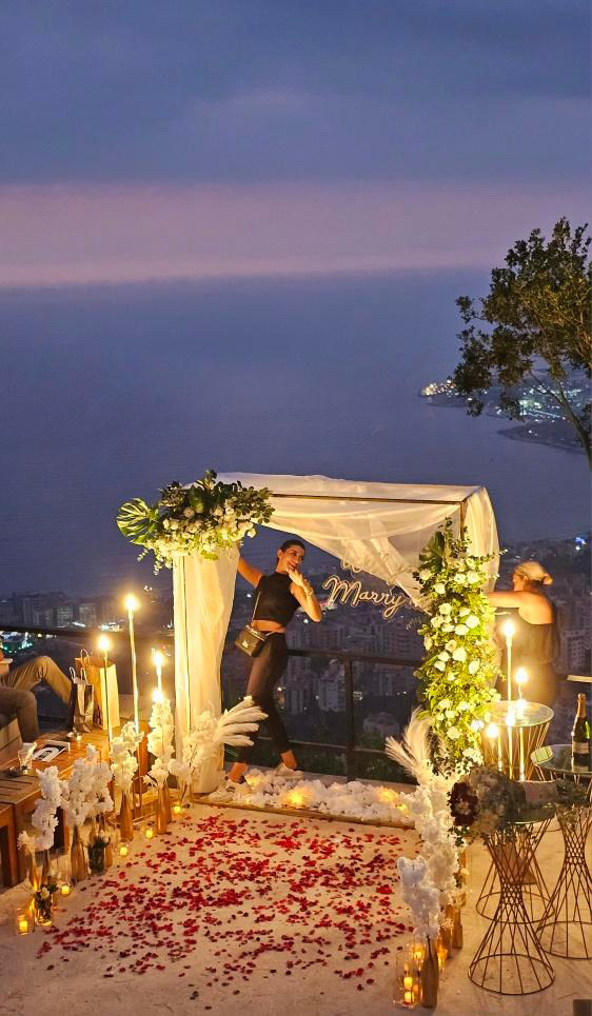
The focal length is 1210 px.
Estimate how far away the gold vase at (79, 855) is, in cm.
688.7
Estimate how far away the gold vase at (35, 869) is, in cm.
644.5
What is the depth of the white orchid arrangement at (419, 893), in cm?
548.4
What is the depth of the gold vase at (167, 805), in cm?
759.0
